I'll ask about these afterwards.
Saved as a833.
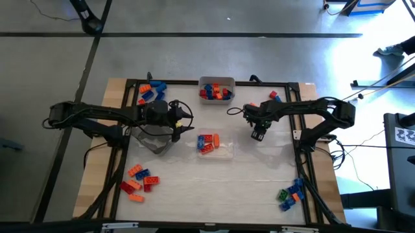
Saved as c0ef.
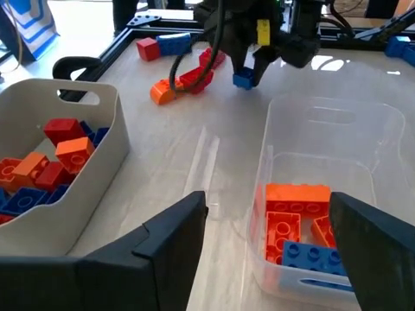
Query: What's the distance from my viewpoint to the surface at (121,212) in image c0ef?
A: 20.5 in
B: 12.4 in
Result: B
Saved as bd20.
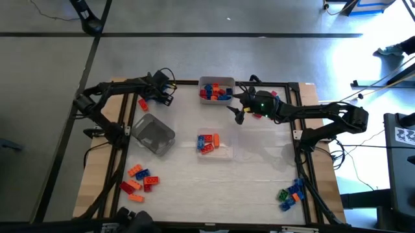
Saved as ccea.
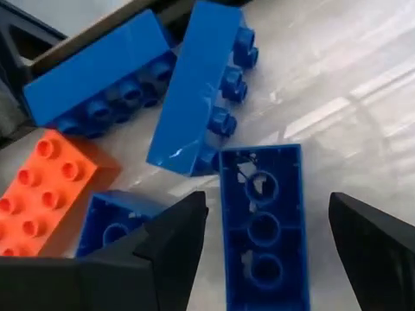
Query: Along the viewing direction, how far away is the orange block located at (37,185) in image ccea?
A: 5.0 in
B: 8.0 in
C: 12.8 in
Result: A
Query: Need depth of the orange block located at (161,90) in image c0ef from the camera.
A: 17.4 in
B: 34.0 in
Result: A
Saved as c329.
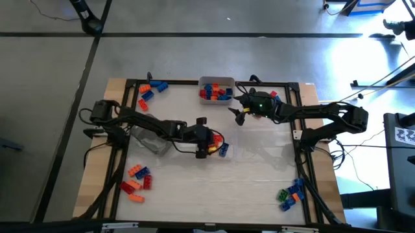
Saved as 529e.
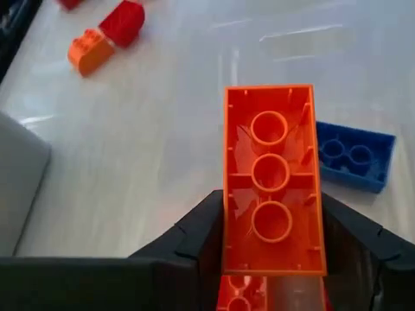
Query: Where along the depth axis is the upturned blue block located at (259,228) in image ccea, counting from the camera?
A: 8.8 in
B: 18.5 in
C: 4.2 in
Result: C
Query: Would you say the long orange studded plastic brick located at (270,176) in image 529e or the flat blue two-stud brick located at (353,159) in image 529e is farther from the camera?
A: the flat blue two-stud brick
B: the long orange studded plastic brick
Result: A
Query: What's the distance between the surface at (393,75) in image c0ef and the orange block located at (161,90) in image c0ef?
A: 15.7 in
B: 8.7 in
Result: A
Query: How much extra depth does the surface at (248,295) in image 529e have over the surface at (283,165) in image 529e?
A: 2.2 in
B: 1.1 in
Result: A
